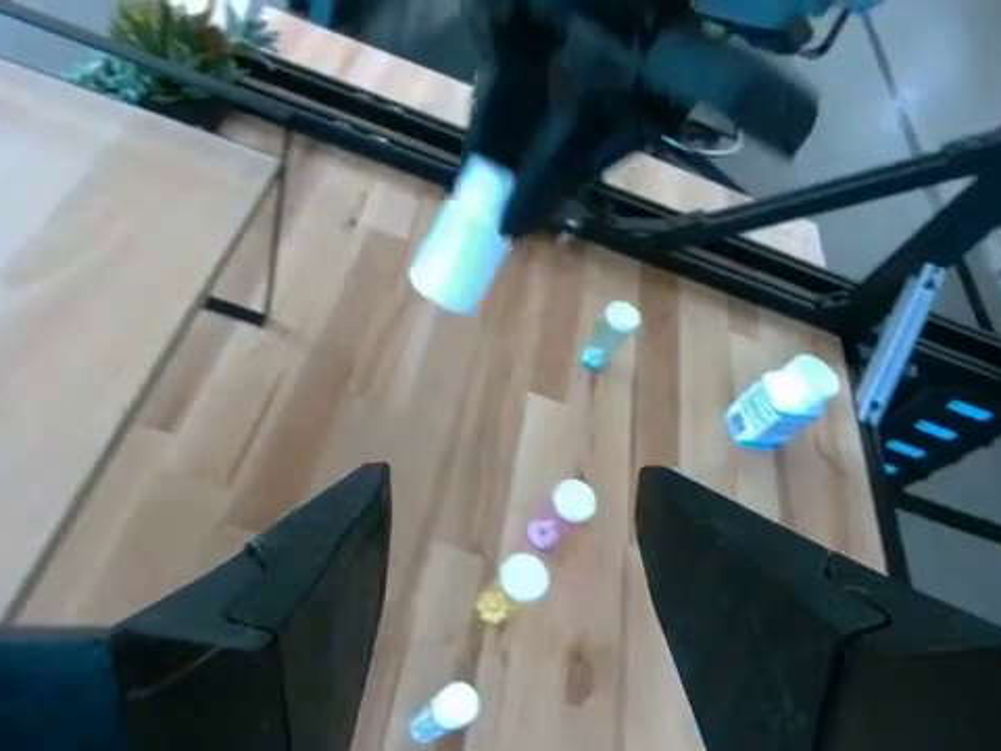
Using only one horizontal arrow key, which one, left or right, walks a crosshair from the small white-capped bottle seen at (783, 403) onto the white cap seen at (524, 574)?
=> left
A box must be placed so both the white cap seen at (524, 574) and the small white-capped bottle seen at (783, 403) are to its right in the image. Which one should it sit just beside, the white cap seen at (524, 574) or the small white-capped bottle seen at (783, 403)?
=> the white cap
